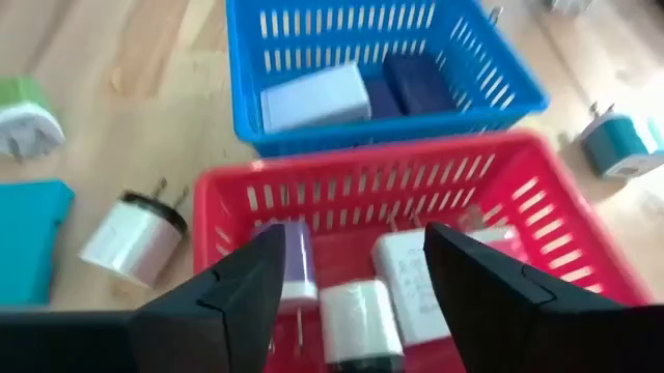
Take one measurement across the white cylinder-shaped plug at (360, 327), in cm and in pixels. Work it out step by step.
Real span ≈ 2.9 cm
Endpoints: (323, 331), (395, 324)
Apparent span = √((395 − 323)² + (331 − 324)²) = 72 px
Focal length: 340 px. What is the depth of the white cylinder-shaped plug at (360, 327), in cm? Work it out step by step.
Distance from the camera = focal length × real span ÷ apparent span = 340 × 2.9 ÷ 72 = 13.7 cm
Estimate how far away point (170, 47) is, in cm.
25.3
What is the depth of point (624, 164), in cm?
20.3
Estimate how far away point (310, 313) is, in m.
0.158
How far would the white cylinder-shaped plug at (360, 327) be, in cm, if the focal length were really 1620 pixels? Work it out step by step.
Distance from the camera = focal length × real span ÷ apparent span = 1620 × 2.9 ÷ 72 = 65.2 cm
